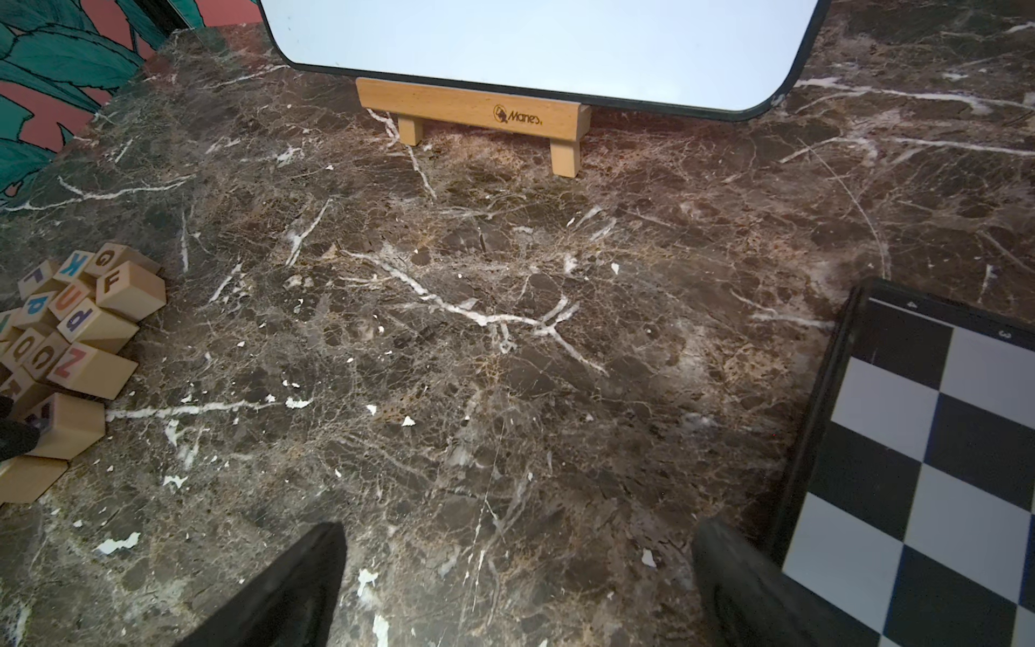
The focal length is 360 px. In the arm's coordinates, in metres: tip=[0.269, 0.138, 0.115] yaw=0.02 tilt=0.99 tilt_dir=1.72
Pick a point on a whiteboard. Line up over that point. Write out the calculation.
Whiteboard: pixel (684, 57)
Spot straight below the gripper: (552, 545)
Error right in the picture: about 0.095 m
Error up in the picture: about 0.230 m
Picture right, in the arm's axes = (cos(yaw), sin(yaw)) = (cos(0.02), sin(0.02)) = (1.000, 0.020)
Picture up, in the arm's axes = (-sin(yaw), cos(yaw)) = (-0.020, 1.000)
Move = error right * picture right + error up * picture up = 0.095 * (1.000, 0.020) + 0.230 * (-0.020, 1.000) = (0.090, 0.232) m
Goal = tip + move = (0.269, 0.138) + (0.090, 0.232) = (0.359, 0.370) m
Distance to move = sqrt(0.090^2 + 0.232^2) = 0.249 m
Lined up already (within 0.02 m)? 0.249 >= 0.02, so no
